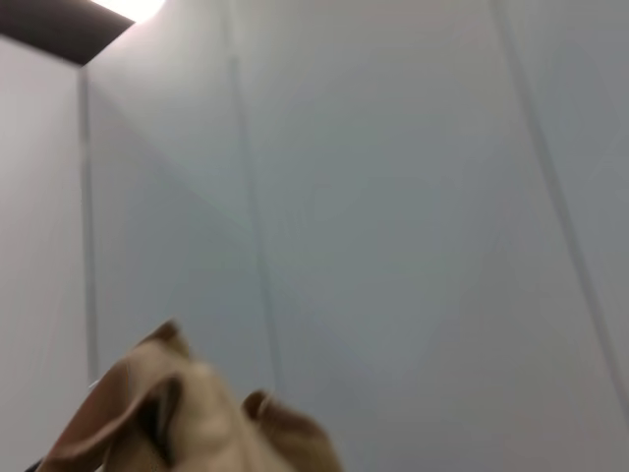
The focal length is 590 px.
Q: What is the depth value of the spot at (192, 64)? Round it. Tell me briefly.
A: Close to 100cm.
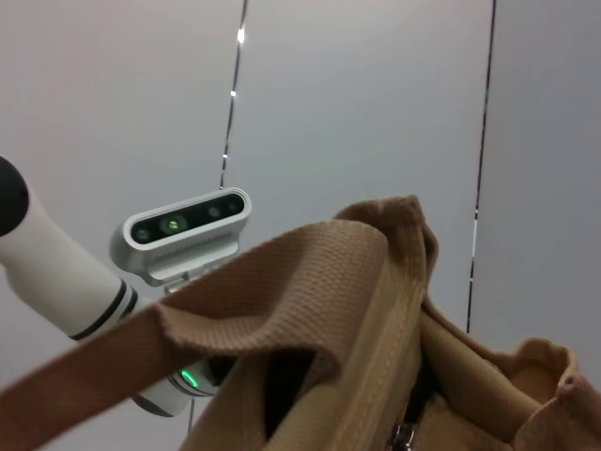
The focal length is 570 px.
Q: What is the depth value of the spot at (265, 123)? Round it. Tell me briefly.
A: Close to 80cm.
